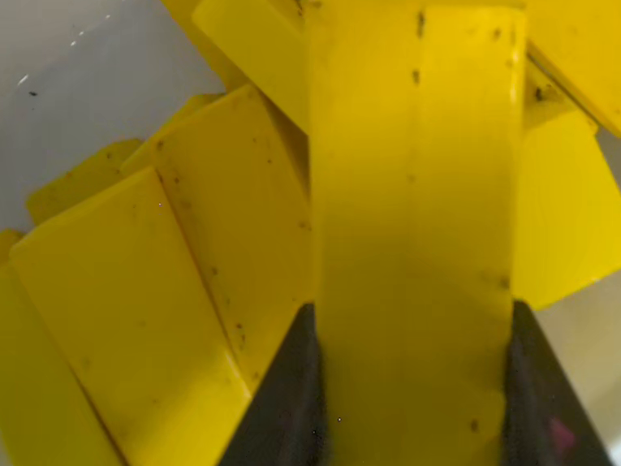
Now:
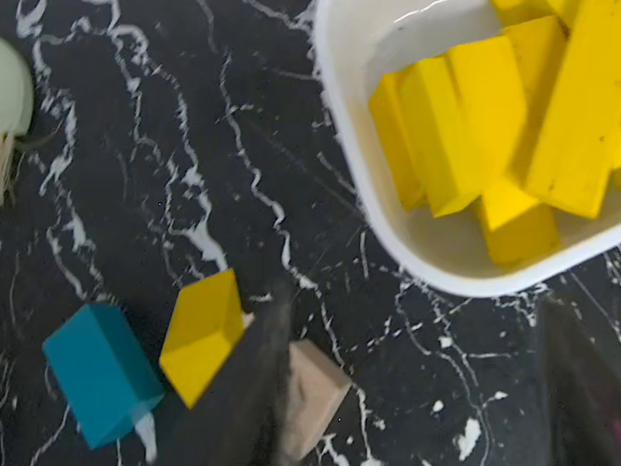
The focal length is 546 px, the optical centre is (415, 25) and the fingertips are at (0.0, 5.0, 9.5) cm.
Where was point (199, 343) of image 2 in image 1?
out of view
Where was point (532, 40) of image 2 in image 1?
[225, 161]
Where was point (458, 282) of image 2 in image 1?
out of view
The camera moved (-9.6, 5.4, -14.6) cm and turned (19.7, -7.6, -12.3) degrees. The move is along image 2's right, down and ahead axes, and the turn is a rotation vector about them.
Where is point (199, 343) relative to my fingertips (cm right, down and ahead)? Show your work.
Same point in image 1: out of view, so can't triangulate
Depth by eye ~ 23.8 cm
Right of the camera ~ -9.4 cm
Down from the camera ~ 13.0 cm
From the fingertips = (right, down, depth) - fingertips = (-9.4, 13.0, 23.8) - (0.0, 5.0, 9.5) = (-9.4, 8.0, 14.3) cm
Between the fingers? no
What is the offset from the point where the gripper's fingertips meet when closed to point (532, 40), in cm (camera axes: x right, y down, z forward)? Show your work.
Same point in image 1: (225, 161)
Lens distortion: small
Corrected for the turn = (225, 161) rotated by (-19.7, 7.6, 12.3) degrees = (234, 332)
Disparity in x = 234 - 532 = -298 px
Pixels from centre = 234 - 415 = -181 px
Depth = (focal length * move right - pixels from centre * move ahead) / disparity = (546 * (-9.6) - (-181) * (-14.6)) / (-298) = (-5241.6 - 2642.6) / (-298) = -7884.2 / (-298) = 26.5 cm
Right of the camera = (x - centre x) * depth / focal length = (532 - 415) * 26.5 / 546 = 5.7 cm
Down from the camera = (y - centre y) * depth / focal length = (40 - 25) * 26.5 / 546 = 0.7 cm
From the fingertips = (right, down, depth) - fingertips = (5.7, 0.7, 26.5) - (0.0, 5.0, 9.5) = (5.7, -4.3, 17.0) cm
Between the fingers? no
